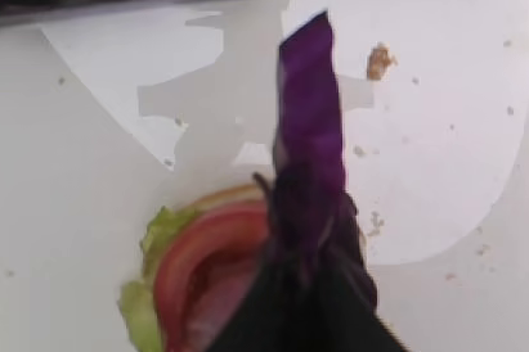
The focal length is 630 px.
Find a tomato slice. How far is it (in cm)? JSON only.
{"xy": [207, 271], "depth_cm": 21.2}
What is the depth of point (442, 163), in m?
0.24
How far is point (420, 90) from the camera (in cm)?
23.6
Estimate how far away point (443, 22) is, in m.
0.23
